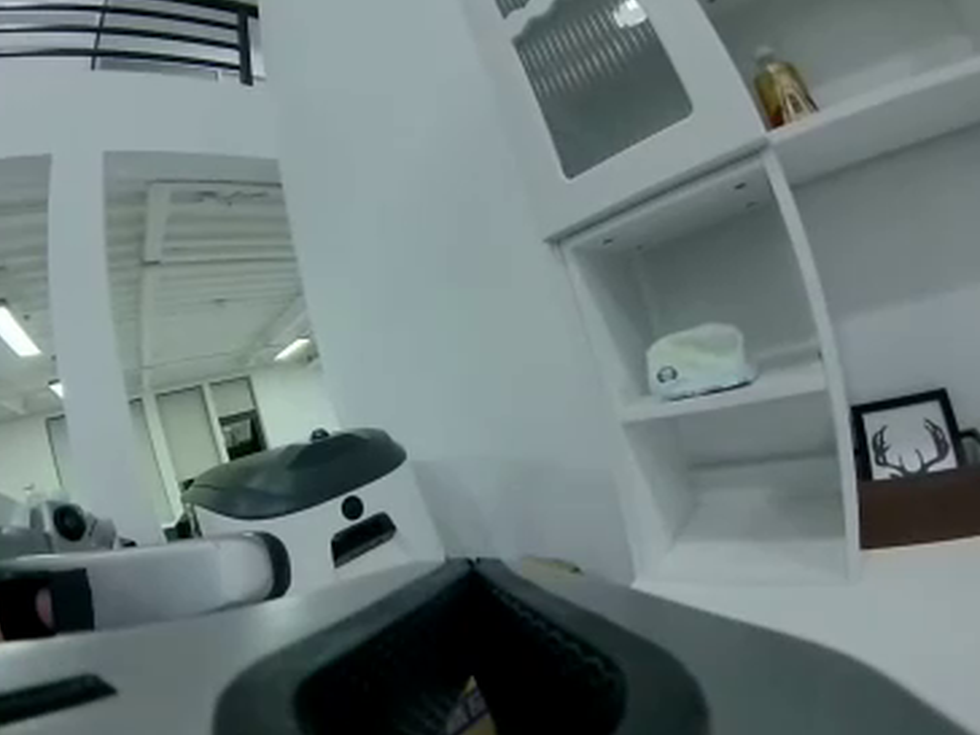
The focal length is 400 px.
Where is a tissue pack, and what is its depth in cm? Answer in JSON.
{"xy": [698, 359], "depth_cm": 46.4}
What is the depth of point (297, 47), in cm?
145.8
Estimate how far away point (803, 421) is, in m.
0.547
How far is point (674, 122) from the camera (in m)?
0.391
